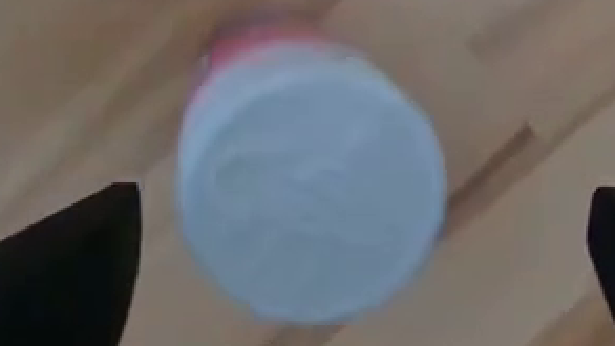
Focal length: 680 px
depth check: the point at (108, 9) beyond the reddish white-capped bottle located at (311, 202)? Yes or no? Yes.
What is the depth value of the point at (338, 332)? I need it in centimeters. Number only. 19.4
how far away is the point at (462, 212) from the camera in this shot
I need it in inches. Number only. 7.4
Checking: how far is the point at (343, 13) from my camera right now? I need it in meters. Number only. 0.164
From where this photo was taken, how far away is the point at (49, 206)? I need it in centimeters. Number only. 17.0
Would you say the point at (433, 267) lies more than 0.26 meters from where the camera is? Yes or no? No.
